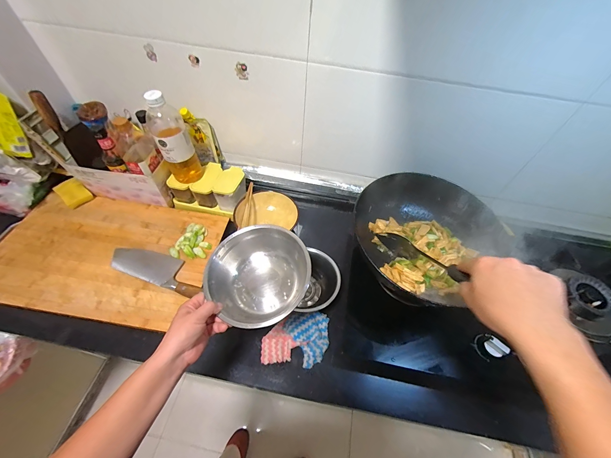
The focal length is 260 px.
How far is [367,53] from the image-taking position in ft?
1.871

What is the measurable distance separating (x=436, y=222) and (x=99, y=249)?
2.819 feet

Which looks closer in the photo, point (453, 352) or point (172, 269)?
point (453, 352)

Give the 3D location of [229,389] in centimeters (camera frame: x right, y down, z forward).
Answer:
(-33.0, 70.5, 115.5)

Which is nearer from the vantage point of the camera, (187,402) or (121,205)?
(121,205)

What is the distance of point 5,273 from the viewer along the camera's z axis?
646mm

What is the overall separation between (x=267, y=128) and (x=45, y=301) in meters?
0.746

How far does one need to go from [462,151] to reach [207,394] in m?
1.338

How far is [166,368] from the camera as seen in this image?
364 mm

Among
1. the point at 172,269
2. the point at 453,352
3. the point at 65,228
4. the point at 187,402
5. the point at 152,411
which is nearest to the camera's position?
the point at 152,411

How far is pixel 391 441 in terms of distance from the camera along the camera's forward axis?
1026mm

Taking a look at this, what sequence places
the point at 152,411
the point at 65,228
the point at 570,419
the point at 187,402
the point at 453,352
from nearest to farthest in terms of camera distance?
the point at 570,419 → the point at 152,411 → the point at 453,352 → the point at 65,228 → the point at 187,402

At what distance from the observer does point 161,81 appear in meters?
0.688

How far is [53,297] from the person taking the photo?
62.3cm

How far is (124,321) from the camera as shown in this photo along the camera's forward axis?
59.4 centimetres

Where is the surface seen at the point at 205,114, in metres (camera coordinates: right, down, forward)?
(-0.312, -0.358, 0.822)

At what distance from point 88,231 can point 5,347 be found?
32.1 cm

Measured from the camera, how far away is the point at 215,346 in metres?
0.580

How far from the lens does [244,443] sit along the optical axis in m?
1.057

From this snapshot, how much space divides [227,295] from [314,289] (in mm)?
261

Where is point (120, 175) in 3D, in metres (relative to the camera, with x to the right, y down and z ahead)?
(-0.493, -0.143, 0.704)

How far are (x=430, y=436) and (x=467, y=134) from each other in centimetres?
111.7
